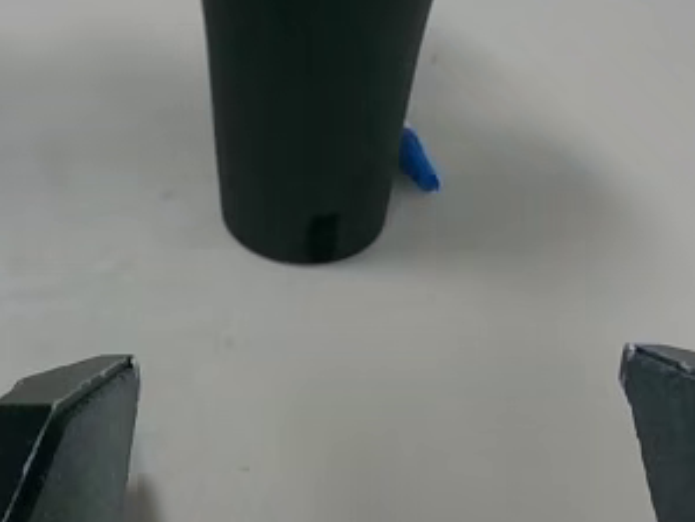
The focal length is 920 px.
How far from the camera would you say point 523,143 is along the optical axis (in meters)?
0.351

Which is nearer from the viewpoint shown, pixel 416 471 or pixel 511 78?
pixel 416 471

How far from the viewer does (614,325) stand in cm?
27.4

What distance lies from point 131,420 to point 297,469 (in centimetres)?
12.4

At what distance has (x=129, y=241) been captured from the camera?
11.07 inches

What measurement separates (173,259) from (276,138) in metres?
0.050

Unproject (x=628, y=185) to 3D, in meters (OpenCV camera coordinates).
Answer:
(0.099, -0.026, 0.334)

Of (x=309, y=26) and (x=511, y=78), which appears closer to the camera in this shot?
(x=309, y=26)

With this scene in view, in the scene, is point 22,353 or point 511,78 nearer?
point 22,353

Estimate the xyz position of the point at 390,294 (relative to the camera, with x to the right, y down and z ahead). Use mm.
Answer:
(12, 10, 273)

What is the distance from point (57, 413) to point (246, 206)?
0.205 meters

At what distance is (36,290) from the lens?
26.1 centimetres

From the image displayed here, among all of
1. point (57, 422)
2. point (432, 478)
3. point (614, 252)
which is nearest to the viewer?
point (57, 422)

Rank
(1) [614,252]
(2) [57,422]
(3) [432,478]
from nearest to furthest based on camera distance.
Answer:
(2) [57,422]
(3) [432,478]
(1) [614,252]

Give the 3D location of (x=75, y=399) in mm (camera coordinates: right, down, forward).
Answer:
(-24, 12, 80)

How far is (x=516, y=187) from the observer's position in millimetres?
326

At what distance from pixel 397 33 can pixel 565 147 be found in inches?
5.13

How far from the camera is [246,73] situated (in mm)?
247

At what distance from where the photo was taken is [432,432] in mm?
234

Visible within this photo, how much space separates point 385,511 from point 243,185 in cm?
10.9

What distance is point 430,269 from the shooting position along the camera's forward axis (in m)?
0.284

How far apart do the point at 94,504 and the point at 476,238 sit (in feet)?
0.748

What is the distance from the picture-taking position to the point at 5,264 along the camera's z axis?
268mm
